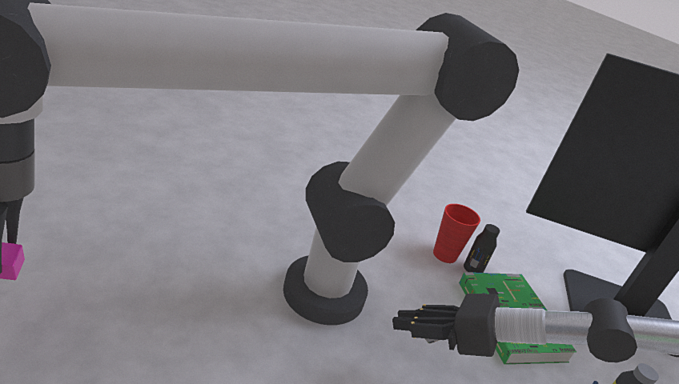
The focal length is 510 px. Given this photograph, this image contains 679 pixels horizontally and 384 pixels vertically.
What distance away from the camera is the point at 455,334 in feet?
2.170

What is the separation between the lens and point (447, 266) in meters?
1.043

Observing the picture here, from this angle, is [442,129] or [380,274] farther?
[380,274]

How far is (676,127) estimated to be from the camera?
85.5 centimetres

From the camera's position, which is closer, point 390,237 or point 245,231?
point 390,237

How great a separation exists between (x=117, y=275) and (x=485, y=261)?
2.221 ft

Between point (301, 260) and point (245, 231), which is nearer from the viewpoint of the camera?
point (301, 260)

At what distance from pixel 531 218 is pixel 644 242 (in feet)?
1.126

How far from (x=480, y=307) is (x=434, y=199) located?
0.602 m

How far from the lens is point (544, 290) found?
3.456ft

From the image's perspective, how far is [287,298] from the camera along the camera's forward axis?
849 mm

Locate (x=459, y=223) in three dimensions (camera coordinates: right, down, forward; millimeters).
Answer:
(231, 61, 990)

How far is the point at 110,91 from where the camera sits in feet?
4.420

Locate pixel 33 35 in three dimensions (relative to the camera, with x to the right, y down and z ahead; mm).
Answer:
(-289, -148, 484)

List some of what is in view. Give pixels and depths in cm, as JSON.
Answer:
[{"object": "bottle", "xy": [482, 250], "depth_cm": 100.9}, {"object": "cup", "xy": [455, 232], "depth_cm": 100.5}, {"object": "monitor", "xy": [620, 182], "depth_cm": 92.0}]

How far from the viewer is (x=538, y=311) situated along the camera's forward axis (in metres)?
0.652

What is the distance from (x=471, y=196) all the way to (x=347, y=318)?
2.004 ft

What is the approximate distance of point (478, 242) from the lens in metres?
1.011
